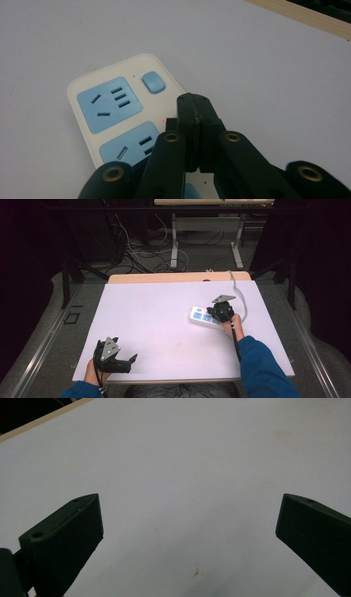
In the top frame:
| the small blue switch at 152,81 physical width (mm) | 12 |
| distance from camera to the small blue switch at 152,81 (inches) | 5 |
